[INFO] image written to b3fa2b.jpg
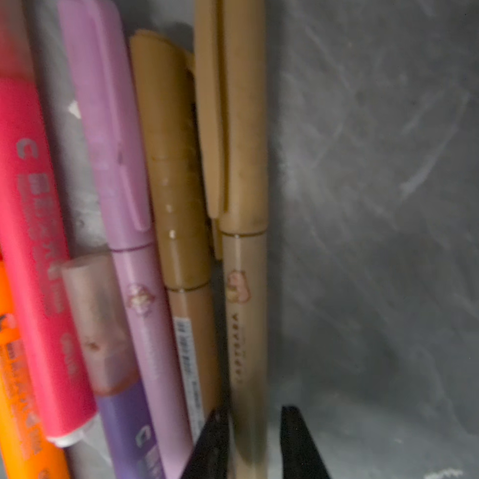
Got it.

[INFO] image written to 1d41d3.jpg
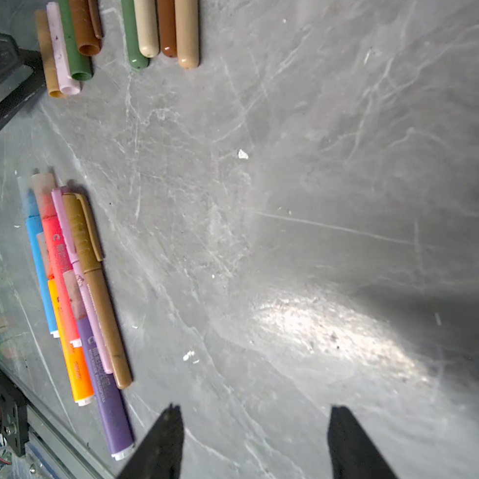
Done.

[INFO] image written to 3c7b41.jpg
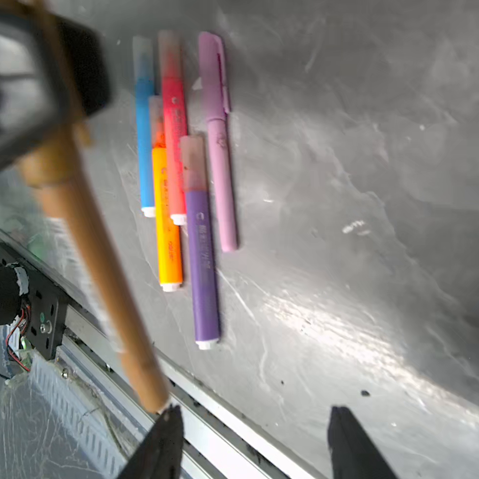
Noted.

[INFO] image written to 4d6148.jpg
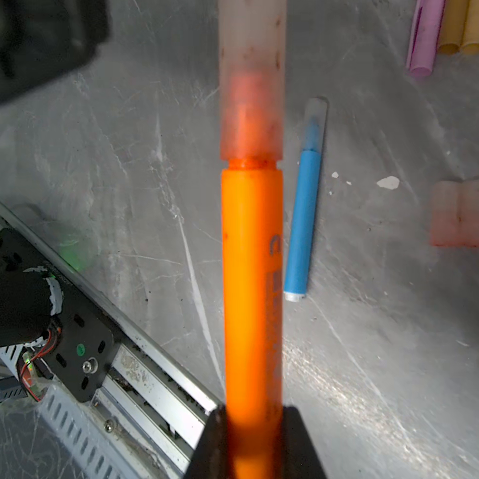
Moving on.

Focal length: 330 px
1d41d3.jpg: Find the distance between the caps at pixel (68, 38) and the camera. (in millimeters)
214
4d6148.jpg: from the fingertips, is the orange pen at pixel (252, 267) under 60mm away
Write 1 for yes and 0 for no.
1
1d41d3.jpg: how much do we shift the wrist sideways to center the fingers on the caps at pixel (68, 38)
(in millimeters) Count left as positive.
116
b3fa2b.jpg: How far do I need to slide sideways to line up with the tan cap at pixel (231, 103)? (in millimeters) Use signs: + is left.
3
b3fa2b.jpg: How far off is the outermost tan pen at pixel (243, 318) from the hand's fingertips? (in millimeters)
31
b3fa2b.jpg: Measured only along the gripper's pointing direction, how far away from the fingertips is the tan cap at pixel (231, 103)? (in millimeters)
17
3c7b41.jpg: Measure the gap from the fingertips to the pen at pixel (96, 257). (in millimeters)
60
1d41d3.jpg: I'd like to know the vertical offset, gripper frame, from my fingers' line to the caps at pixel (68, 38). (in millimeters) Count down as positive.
-98
